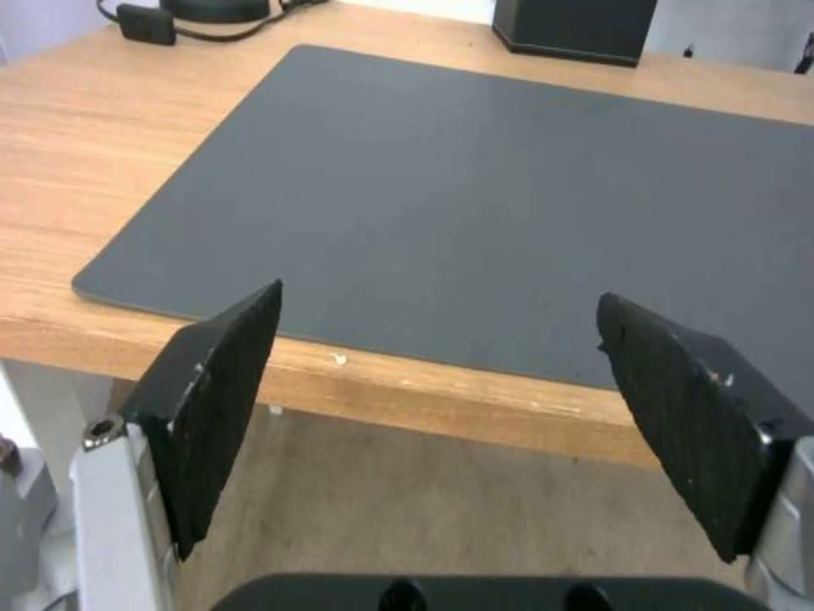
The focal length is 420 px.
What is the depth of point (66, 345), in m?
0.193
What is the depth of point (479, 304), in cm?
22.1
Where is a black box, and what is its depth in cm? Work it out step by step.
Pixel: (592, 30)
Endpoints: (496, 33), (646, 33)
Size in the image = 646 - 496 = 150 px
Real size ≈ 21.2 cm
Distance = focal length · real size / size in the image = 420 · 21.2 / 150 = 59.4 cm
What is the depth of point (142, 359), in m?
0.194
